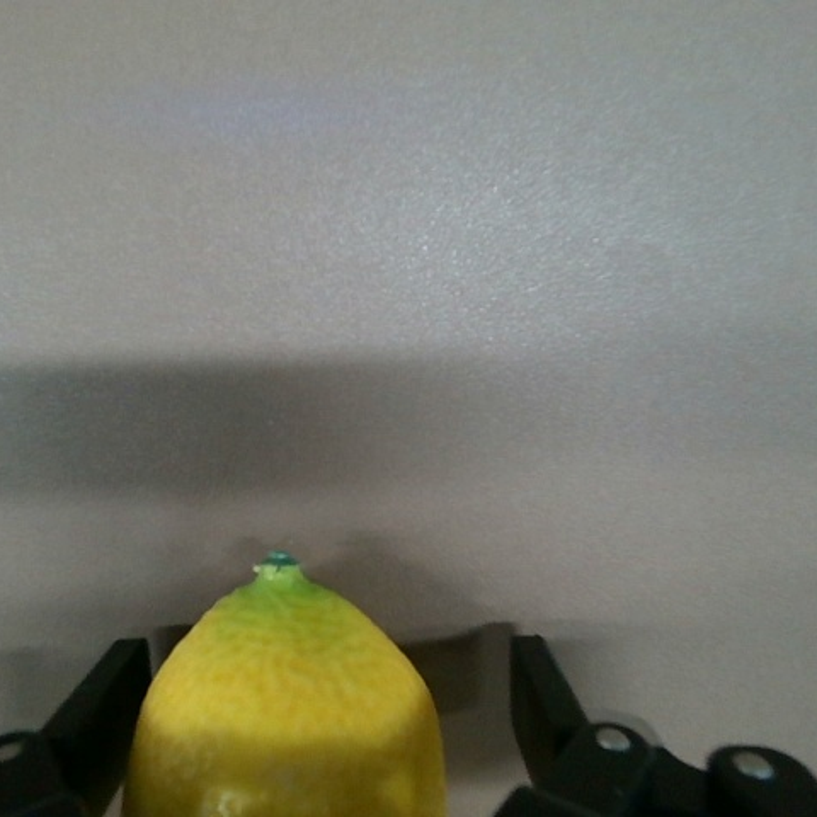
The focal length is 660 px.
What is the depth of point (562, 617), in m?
0.151
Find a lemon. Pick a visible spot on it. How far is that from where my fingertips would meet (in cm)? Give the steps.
Where the fingertips would meet: at (331, 651), depth ≈ 16.4 cm
Lemon: at (286, 710), depth ≈ 10.4 cm
Ahead = object depth - fingertip depth = 10.4 - 16.4 = -6.0 cm
Right of the fingertips ≈ -0.3 cm
Down from the fingertips ≈ -1.2 cm
Distance = √(ahead² + right² + down²) = √((-6.0)² + (-0.3)² + (-1.2)²) = 6.1 cm
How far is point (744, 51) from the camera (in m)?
0.137
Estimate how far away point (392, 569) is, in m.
0.149
